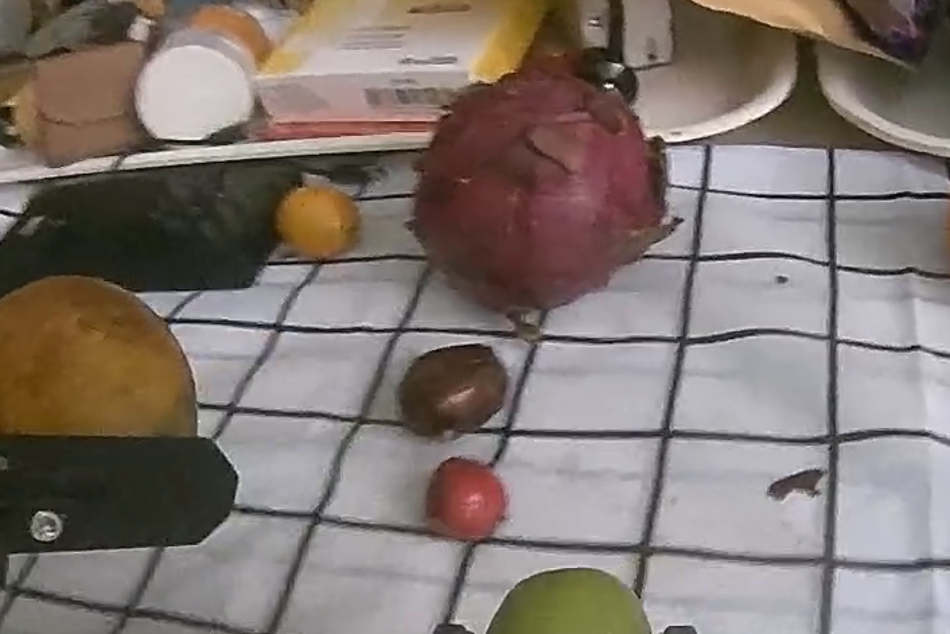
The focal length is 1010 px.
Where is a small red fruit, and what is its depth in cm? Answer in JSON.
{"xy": [464, 496], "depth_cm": 26.1}
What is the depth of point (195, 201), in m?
0.395
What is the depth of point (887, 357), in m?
0.291
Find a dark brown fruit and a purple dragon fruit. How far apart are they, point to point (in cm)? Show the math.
Dark brown fruit: pixel (452, 389), depth: about 28.3 cm
Purple dragon fruit: pixel (537, 189), depth: about 28.6 cm
Gap in the image plane: about 6.2 cm
Depth gap = 28.6 - 28.3 = 0.3 cm
Total distance = sqrt(gap in the image plane^2 + depth gap^2) = sqrt(6.2^2 + 0.3^2) = 6.2 cm
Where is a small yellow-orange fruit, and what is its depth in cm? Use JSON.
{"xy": [315, 218], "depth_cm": 35.9}
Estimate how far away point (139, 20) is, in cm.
41.9
